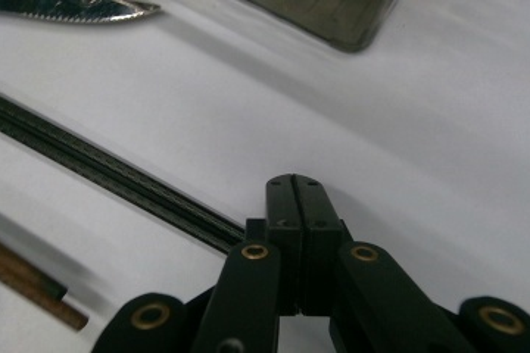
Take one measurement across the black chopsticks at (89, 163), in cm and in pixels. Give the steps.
Actual size ≈ 1.1 cm
Edges: (83, 175), (98, 148)
Size in pixels = √((98 - 83)² + (175 - 148)²) = 31 px
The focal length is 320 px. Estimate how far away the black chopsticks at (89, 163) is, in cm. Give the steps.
Distance = focal length · actual size / size in pixels = 320 · 1.1 / 31 = 11.4 cm
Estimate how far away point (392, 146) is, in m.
0.117
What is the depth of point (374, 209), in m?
0.110
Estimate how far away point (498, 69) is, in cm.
12.8
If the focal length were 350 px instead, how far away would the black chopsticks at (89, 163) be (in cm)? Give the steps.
Distance = focal length · actual size / size in pixels = 350 · 1.1 / 31 = 12.4 cm
